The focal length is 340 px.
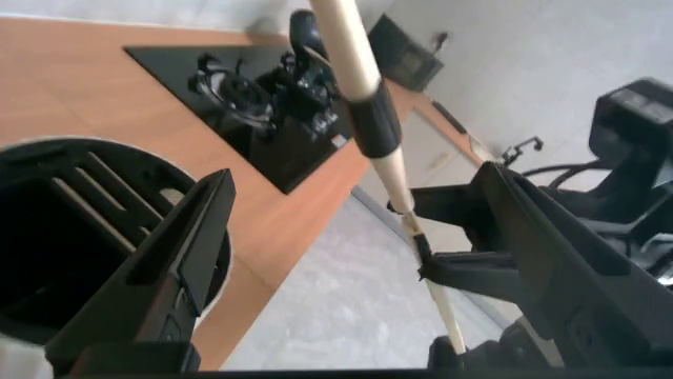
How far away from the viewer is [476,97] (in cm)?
217.8

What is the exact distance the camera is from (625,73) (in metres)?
1.893

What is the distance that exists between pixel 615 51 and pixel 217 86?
86.30 inches

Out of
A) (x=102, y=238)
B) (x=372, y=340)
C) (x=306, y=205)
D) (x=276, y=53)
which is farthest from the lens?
(x=372, y=340)

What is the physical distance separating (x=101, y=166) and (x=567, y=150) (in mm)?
2518

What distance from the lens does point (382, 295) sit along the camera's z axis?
6.715 feet

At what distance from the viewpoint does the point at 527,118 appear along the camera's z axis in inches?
84.06

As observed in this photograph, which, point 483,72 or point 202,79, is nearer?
point 202,79

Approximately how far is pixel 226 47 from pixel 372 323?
151.8cm

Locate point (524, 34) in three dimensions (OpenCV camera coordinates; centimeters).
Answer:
(110.8, -91.9, 197.1)

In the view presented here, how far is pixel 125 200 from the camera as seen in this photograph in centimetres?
21.4

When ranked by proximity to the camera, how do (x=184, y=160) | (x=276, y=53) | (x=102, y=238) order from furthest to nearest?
(x=276, y=53) → (x=184, y=160) → (x=102, y=238)

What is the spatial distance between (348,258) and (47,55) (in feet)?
5.594

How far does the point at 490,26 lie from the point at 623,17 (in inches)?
25.51

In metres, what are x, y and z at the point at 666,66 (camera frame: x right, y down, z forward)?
(1.792, -0.678, 1.829)

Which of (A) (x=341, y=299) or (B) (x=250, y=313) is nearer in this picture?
(B) (x=250, y=313)

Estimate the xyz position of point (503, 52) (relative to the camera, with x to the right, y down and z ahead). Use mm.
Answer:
(1018, -842, 2038)

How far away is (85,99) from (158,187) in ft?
1.333

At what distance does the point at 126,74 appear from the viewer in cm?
62.4

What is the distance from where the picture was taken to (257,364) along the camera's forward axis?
1272mm

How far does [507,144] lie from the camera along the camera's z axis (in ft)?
7.324

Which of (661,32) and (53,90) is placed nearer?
(53,90)

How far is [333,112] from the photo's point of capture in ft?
3.366
